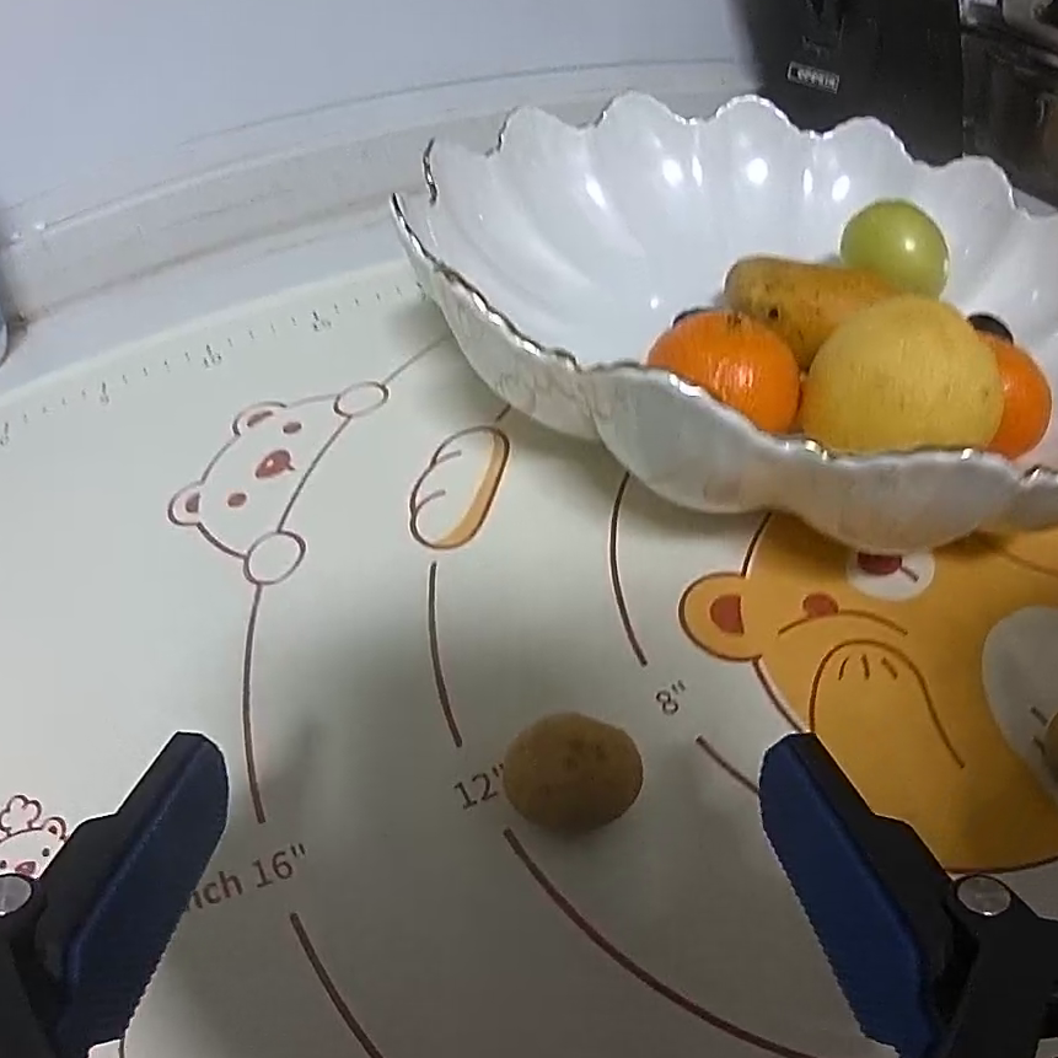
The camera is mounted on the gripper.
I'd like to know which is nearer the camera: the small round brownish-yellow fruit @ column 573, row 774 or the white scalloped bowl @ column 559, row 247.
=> the small round brownish-yellow fruit
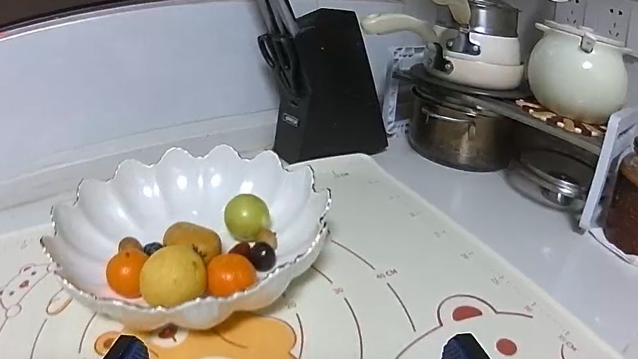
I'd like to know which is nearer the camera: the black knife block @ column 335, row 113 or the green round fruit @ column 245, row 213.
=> the green round fruit
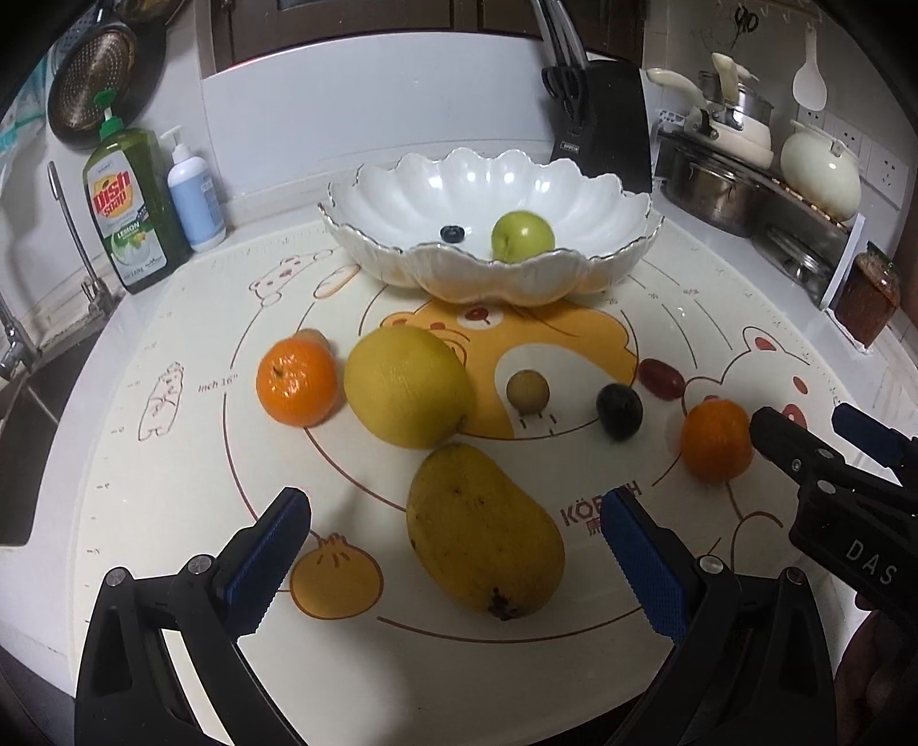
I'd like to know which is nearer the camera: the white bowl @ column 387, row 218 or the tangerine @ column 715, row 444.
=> the tangerine
